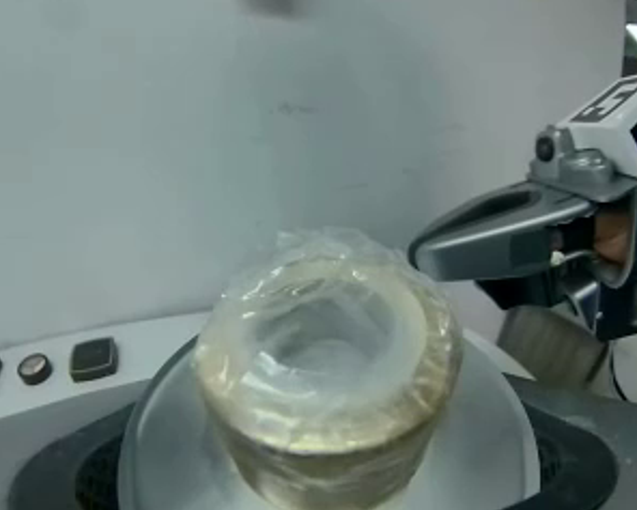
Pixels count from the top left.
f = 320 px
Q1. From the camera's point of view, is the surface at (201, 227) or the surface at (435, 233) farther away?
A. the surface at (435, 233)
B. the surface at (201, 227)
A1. B

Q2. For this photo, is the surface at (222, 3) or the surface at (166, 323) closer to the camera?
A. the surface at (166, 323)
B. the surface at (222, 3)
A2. B

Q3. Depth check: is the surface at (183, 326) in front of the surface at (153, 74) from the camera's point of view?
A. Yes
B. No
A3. B

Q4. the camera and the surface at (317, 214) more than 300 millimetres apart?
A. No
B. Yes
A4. B

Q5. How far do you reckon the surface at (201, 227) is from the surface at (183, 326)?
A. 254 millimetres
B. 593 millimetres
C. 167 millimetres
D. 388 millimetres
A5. C

